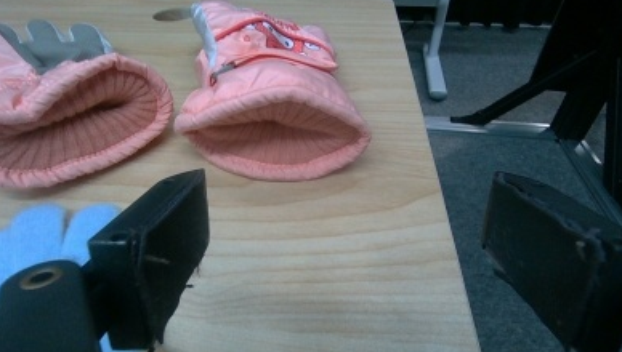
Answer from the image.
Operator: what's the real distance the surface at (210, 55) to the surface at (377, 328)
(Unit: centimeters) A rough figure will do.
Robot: 18
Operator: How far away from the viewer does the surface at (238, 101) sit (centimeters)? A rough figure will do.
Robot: 16
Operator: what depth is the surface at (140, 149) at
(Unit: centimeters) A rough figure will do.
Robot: 21
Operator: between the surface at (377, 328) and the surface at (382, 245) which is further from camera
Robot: surface at (382, 245)
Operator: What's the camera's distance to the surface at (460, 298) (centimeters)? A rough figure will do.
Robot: 13
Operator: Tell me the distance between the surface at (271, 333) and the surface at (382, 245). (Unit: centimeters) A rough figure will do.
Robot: 6
